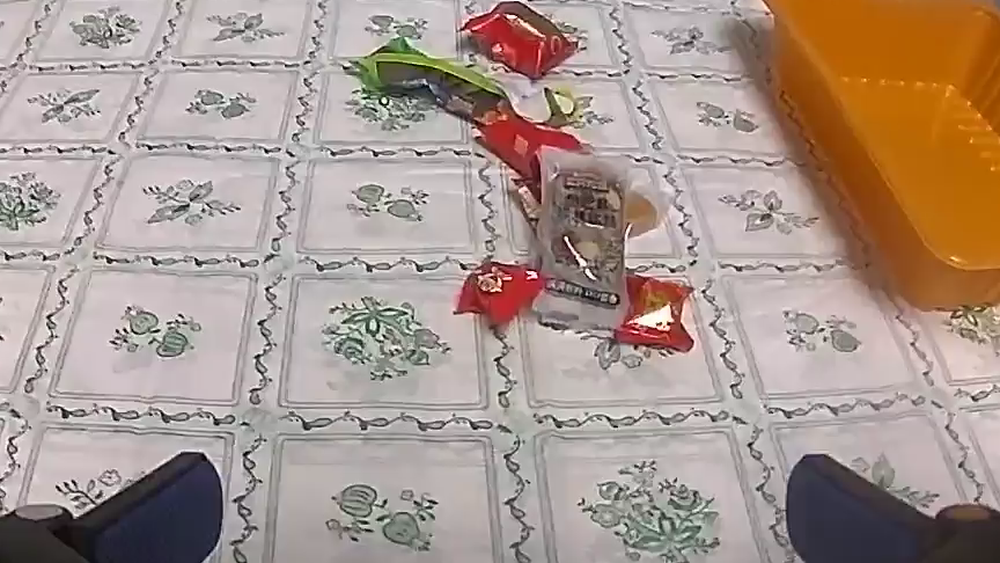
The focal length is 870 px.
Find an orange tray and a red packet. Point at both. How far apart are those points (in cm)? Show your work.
Orange tray: pixel (987, 184), depth ~ 50.0 cm
Red packet: pixel (517, 38), depth ~ 52.2 cm
Offset in the image plane ~ 31.8 cm
Depth offset = 52.2 - 50.0 = 2.2 cm
Straight-line distance = sqrt(offset in the image plane**2 + depth offset**2) = sqrt(31.8**2 + 2.2**2) = 31.9 cm
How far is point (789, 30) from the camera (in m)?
0.482
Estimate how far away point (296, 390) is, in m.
0.345
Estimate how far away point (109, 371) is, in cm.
33.9
